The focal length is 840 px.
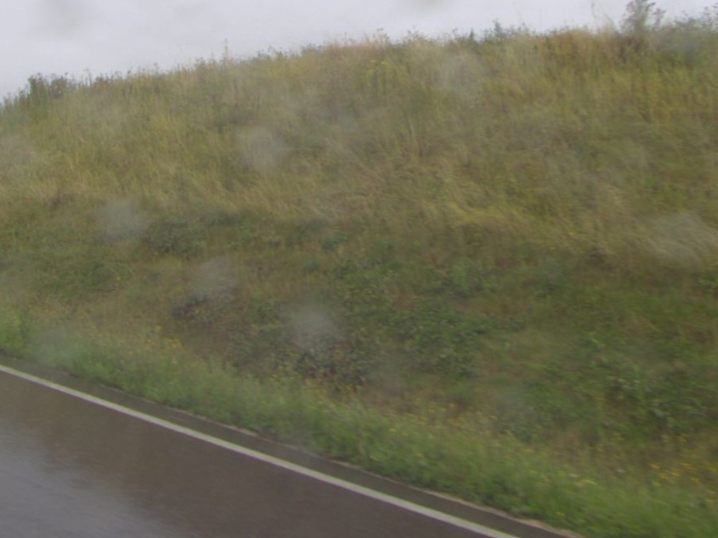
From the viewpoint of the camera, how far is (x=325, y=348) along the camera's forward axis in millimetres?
10724

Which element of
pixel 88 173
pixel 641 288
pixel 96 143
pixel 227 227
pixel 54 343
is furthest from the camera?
pixel 96 143

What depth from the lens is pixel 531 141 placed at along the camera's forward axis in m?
14.2

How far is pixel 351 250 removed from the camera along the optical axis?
12645mm

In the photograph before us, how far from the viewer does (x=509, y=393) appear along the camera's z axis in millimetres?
9317

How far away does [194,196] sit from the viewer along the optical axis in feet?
48.8

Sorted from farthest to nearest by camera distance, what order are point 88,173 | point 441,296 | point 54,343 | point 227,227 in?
point 88,173, point 227,227, point 441,296, point 54,343

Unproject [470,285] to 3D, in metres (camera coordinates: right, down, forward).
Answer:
(1.43, 0.21, 11.06)

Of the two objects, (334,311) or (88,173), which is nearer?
(334,311)

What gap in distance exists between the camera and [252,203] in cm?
1451

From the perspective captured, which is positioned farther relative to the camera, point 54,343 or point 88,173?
point 88,173

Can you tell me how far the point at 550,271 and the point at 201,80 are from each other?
15.8 meters

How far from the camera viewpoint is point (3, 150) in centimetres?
2573

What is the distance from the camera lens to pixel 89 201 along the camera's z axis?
17.4 meters

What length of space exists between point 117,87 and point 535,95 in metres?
17.5

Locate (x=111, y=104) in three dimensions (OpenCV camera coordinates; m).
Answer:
(-7.69, -4.90, 25.42)

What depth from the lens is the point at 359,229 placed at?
42.6ft

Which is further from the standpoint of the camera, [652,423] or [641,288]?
[641,288]

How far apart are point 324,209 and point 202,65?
11.9 metres

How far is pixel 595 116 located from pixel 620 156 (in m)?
1.39

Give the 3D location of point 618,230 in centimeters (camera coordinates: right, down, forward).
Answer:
(322, -47, 1081)

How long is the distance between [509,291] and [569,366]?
1628mm

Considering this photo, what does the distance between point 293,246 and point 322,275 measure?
124 centimetres
